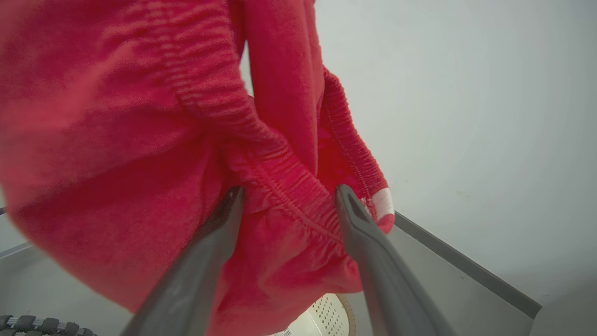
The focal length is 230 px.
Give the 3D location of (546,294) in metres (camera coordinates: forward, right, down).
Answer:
(0.448, 0.533, 0.240)

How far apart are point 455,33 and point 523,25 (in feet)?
0.35

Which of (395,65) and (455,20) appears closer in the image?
(455,20)

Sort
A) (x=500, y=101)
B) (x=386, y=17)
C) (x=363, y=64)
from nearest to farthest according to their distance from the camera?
(x=500, y=101) < (x=386, y=17) < (x=363, y=64)

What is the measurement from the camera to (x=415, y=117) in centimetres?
55.1

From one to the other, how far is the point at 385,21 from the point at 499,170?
0.42m

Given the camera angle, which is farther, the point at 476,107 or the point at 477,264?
the point at 477,264

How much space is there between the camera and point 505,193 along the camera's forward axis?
45.3 cm

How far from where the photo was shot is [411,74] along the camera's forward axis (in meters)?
0.52

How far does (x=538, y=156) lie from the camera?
38.9 centimetres

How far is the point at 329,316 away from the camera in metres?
0.45

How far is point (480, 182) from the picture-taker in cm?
48.6

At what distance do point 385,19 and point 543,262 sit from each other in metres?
0.63

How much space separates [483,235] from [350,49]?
58.7 cm

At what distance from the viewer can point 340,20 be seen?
0.61m

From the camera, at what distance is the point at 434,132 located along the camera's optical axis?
0.53m

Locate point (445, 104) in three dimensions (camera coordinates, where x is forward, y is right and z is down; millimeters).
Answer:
(486, 319, -174)

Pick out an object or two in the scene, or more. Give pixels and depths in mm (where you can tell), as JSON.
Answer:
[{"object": "basket", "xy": [329, 314], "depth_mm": 451}, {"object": "red fabric", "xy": [139, 117]}]
